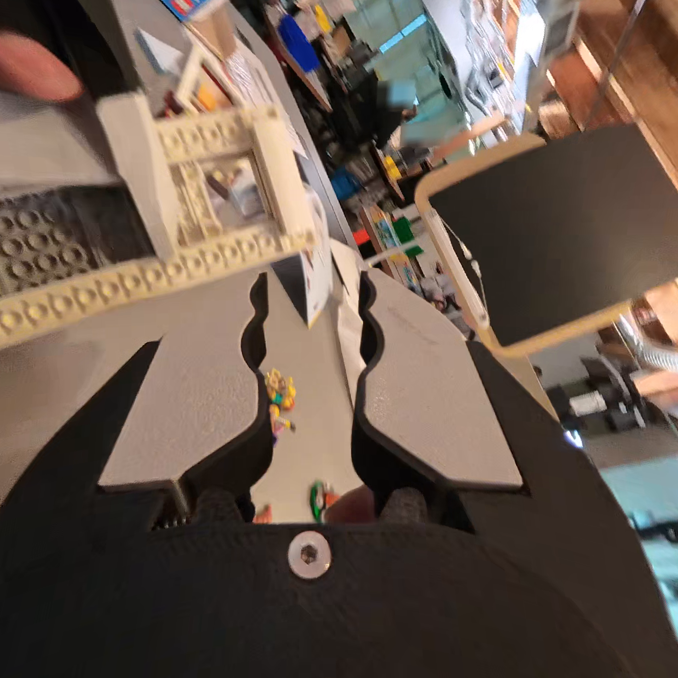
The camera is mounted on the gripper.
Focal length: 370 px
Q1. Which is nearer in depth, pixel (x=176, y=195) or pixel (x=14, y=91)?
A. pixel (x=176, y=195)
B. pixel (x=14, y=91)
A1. B

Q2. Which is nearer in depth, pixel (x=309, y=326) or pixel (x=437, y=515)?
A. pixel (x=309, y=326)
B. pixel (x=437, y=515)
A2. B

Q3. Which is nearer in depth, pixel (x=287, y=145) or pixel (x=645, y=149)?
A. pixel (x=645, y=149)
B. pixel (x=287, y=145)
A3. B

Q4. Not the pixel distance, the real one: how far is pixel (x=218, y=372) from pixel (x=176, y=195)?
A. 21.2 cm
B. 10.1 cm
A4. B

